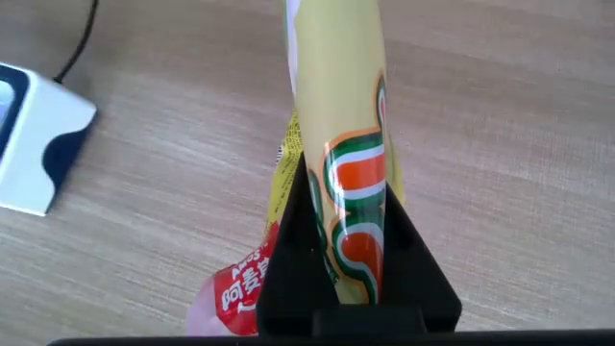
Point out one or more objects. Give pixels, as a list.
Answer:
- snack bag (338, 144)

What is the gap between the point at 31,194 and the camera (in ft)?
0.885

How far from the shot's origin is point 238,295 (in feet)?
0.372

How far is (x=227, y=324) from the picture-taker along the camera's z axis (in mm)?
109

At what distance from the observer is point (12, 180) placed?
9.98 inches
